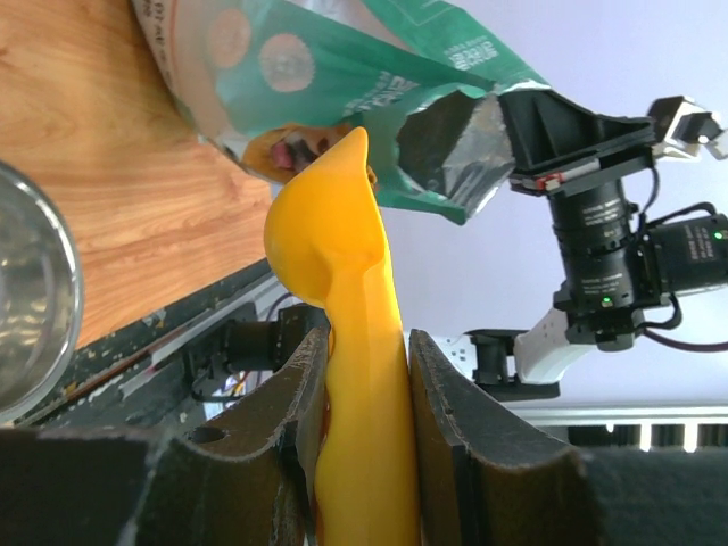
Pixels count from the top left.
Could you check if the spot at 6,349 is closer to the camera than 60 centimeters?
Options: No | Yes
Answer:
Yes
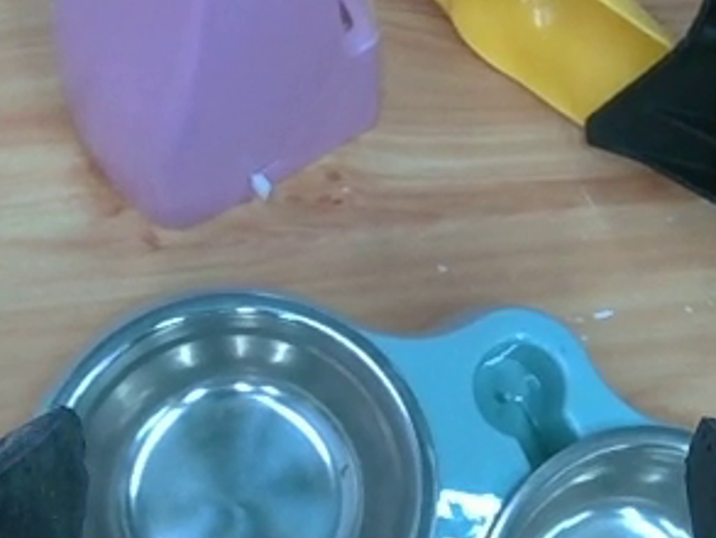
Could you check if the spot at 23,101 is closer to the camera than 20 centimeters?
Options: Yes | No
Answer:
No
